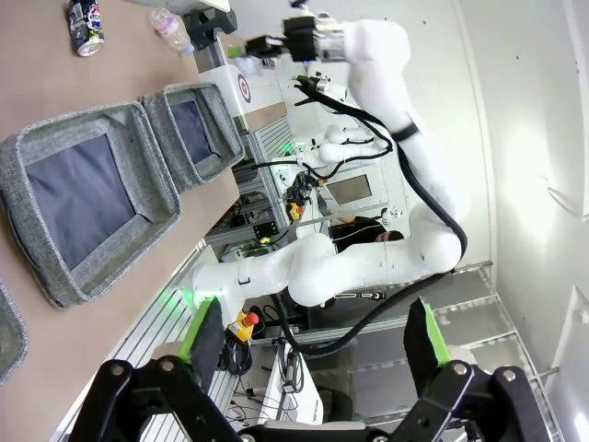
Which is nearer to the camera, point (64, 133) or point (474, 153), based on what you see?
point (64, 133)

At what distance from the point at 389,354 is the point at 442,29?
3426 mm

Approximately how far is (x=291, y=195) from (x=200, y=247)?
116.2 cm

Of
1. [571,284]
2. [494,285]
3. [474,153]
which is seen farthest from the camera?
[494,285]

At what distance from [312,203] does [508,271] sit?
237.3cm

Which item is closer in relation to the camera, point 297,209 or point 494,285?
point 297,209

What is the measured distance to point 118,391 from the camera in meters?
0.081

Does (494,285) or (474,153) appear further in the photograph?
(494,285)

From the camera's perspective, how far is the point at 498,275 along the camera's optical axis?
3436mm

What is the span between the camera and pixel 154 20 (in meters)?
0.658

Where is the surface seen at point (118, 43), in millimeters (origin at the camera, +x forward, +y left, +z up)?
(542, 367, 374)

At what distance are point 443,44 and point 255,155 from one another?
2.408 m

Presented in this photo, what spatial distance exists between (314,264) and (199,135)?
1.450 feet

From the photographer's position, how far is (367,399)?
2.891m

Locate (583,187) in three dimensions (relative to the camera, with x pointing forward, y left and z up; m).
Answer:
(1.593, -1.857, 0.255)

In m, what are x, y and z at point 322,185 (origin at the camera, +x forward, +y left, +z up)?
(2.716, -0.203, 0.335)

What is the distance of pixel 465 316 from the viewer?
3273 mm

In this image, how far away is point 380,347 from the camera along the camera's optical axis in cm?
341.4

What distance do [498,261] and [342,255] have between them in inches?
135.49

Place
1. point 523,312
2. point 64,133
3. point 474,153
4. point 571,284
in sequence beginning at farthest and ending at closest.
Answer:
point 474,153 → point 523,312 → point 571,284 → point 64,133

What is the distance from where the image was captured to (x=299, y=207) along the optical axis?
2.191 meters

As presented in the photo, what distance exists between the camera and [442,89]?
3.010 metres

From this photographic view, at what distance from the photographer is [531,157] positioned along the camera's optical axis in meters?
2.241
